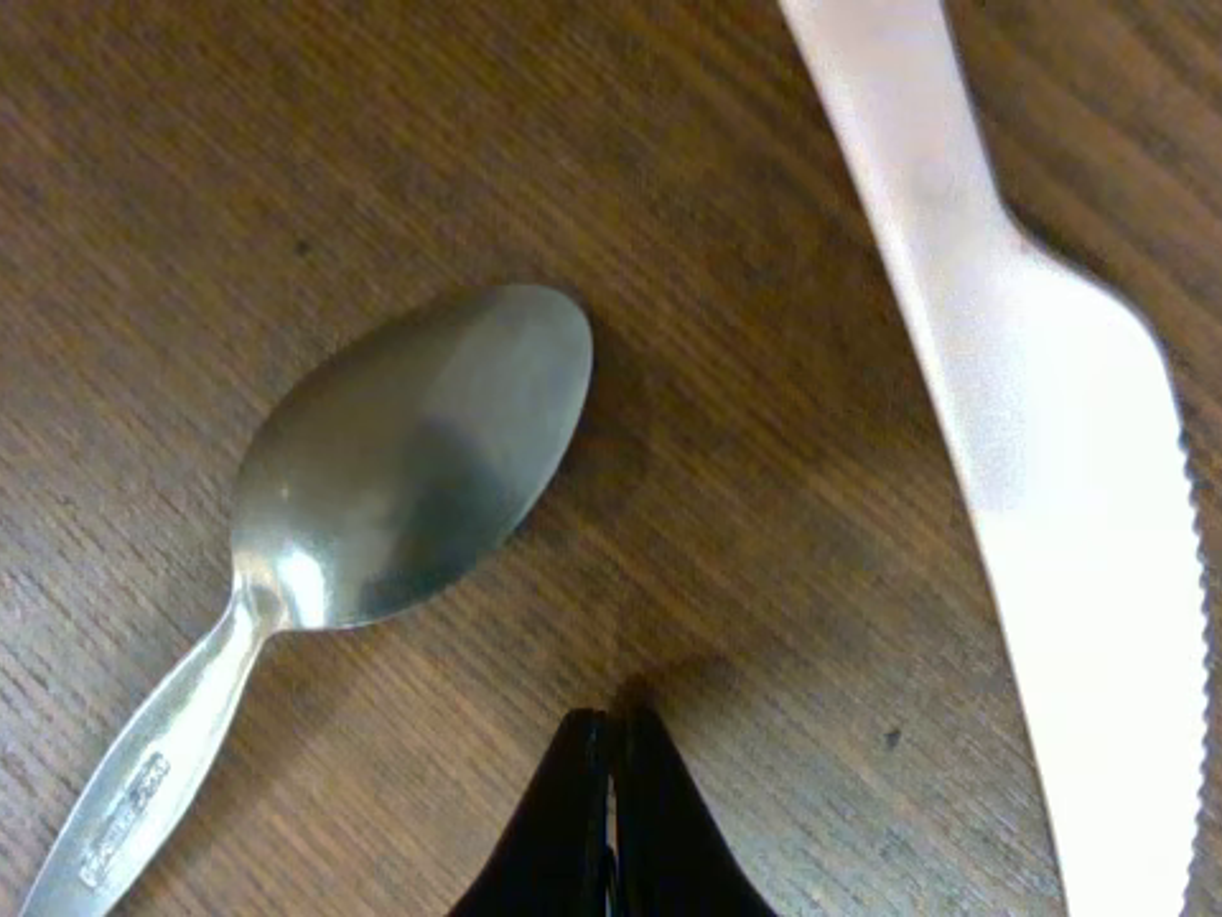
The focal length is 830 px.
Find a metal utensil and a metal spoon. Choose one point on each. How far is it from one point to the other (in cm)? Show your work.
Metal utensil: pixel (1039, 355), depth ~ 8.6 cm
Metal spoon: pixel (406, 449), depth ~ 8.3 cm
Gap in the image plane ~ 6.6 cm
Depth gap = 8.6 - 8.3 = 0.3 cm
Total distance = sqrt(gap in the image plane**2 + depth gap**2) = sqrt(6.6**2 + 0.3**2) = 6.6 cm
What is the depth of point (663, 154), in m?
0.09
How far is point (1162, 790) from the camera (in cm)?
9.0
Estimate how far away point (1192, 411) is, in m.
0.09
